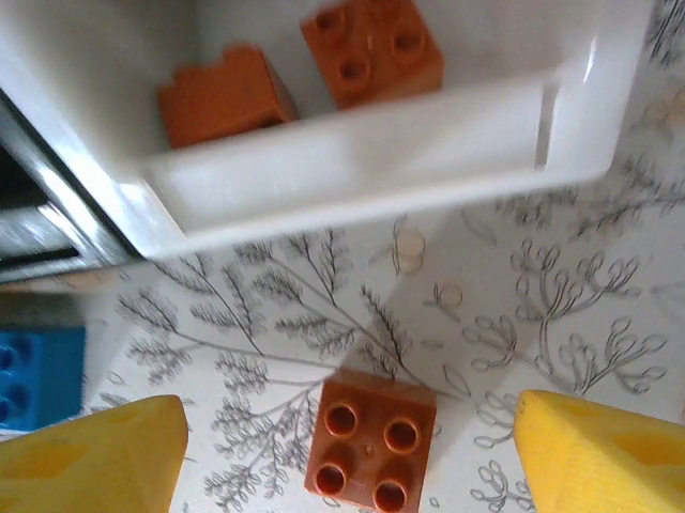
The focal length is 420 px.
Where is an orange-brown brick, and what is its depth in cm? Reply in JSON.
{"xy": [375, 421], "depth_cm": 11.0}
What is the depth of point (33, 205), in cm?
10.6
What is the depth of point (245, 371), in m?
0.140
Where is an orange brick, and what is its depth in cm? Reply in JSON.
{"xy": [375, 48], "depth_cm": 11.5}
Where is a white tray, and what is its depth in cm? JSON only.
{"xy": [527, 112], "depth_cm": 8.8}
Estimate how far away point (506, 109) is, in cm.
8.8
